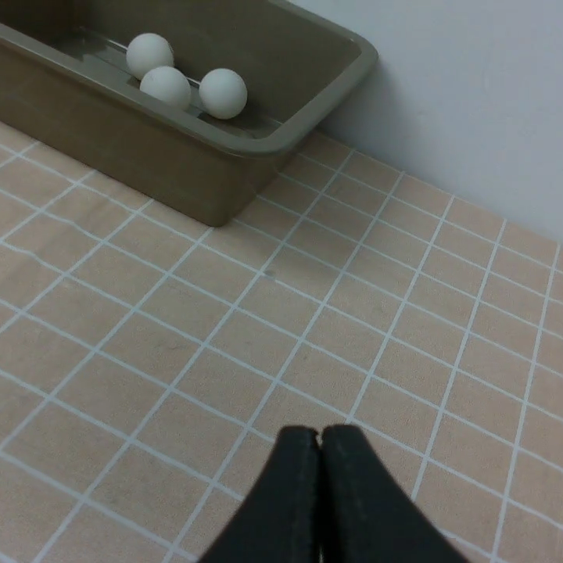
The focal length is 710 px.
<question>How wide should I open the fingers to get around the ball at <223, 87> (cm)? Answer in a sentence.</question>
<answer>I'd say 4 centimetres.</answer>
